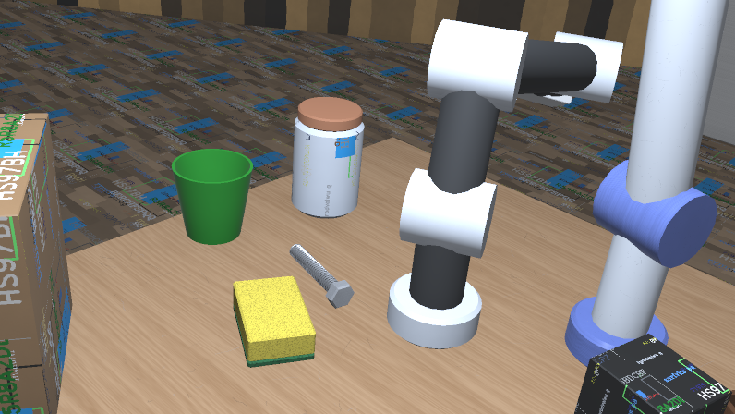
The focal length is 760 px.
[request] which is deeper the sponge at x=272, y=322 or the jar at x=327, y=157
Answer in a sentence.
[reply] The more distant is the jar.
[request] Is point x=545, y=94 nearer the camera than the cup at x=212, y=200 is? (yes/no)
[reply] no
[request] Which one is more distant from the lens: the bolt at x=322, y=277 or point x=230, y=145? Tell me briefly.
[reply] Point x=230, y=145, by depth.
